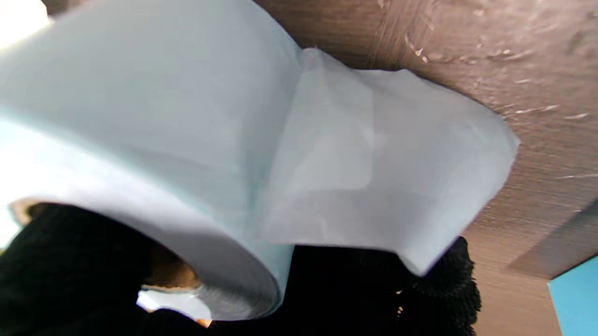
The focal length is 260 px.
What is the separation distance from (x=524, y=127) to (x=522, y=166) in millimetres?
17

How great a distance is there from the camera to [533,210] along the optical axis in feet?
0.33

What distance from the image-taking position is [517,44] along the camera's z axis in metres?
0.06

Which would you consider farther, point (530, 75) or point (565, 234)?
point (565, 234)

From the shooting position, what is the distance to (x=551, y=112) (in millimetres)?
71

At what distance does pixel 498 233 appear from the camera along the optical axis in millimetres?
117

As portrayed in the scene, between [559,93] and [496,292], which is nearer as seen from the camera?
[559,93]

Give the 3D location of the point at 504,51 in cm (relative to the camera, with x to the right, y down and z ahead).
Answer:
(5.4, -3.2, 6.4)

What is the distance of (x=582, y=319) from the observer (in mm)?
112

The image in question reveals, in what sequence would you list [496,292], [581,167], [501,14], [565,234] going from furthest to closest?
[496,292], [565,234], [581,167], [501,14]

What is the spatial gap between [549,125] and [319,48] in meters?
0.07

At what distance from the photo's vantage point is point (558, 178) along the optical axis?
87 millimetres

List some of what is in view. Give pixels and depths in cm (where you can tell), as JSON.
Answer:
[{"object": "roll", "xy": [140, 140]}, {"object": "blue box", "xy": [577, 299], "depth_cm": 11.6}]

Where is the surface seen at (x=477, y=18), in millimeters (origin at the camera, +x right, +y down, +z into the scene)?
(44, -38, 60)

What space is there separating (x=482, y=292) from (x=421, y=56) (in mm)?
173

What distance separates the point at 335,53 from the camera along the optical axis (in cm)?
7.4

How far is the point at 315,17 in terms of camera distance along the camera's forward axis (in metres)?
0.07

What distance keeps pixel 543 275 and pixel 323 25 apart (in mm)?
170
